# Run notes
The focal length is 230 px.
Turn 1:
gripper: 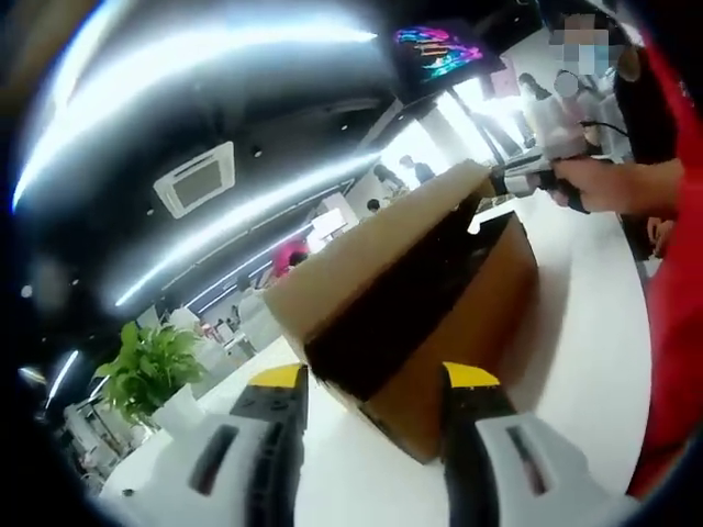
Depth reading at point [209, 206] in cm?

269.3

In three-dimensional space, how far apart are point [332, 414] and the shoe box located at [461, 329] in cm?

22.3

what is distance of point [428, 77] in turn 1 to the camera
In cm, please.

66.6

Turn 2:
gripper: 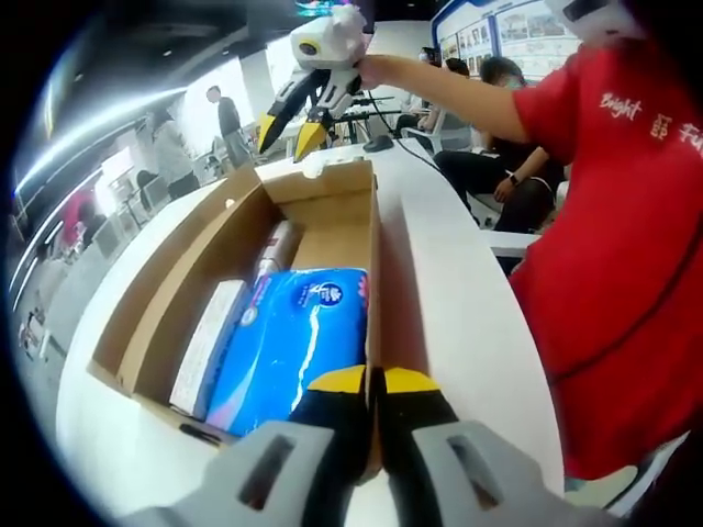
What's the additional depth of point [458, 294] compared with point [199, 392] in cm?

11.1

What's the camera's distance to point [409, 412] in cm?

6.6

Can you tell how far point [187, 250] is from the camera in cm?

27.6

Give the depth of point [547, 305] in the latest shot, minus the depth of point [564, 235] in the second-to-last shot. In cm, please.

-10.7

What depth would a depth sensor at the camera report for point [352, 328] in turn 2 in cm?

13.7

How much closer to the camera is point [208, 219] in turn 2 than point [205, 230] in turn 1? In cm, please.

276.2

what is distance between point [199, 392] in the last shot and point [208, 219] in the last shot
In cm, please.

29.2

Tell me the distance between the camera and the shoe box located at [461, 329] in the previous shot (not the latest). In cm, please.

15.9

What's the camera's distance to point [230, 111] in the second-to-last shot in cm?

161.1

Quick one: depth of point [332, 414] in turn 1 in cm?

26.8

